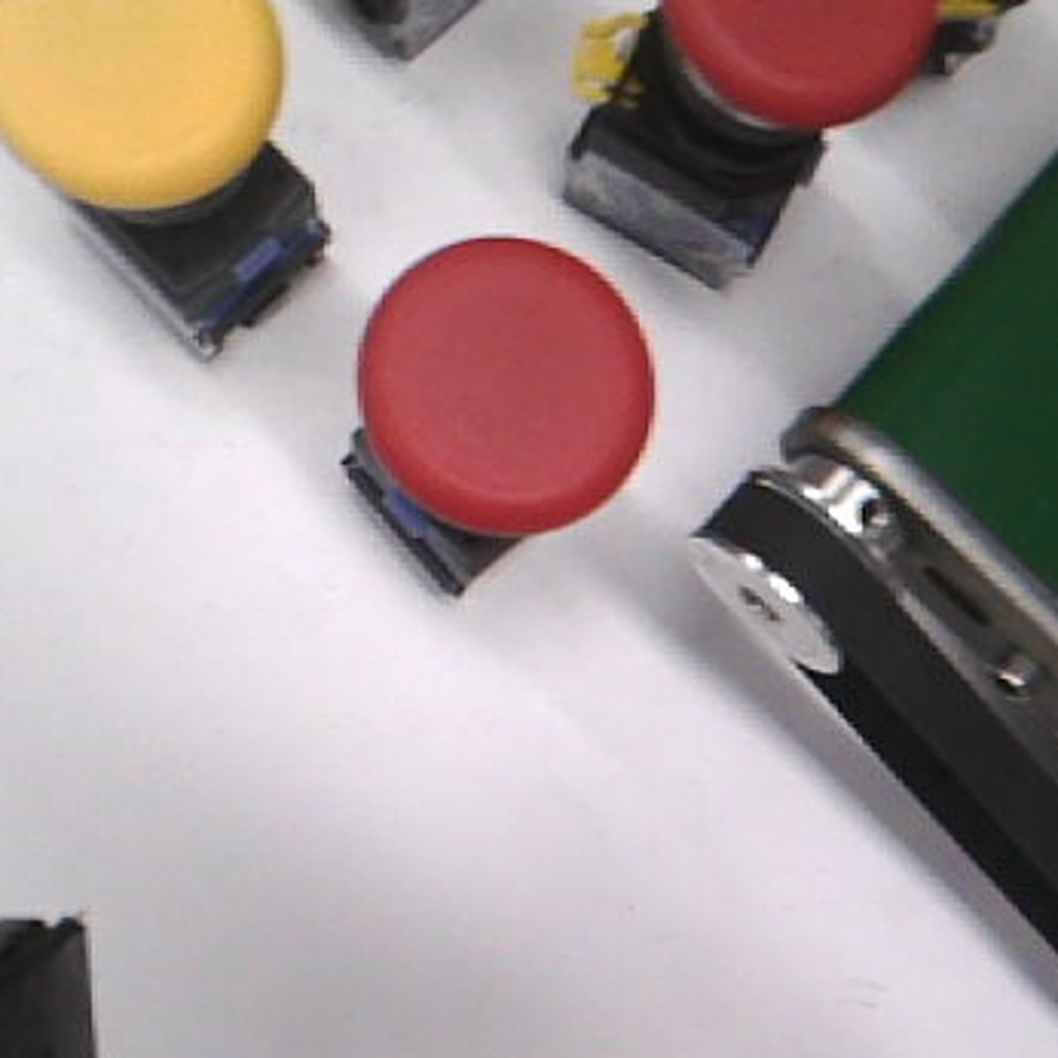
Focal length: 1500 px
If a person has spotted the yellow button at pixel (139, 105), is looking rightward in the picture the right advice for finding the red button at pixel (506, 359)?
Yes.
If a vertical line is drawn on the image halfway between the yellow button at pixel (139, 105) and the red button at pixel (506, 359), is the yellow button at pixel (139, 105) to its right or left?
Left.
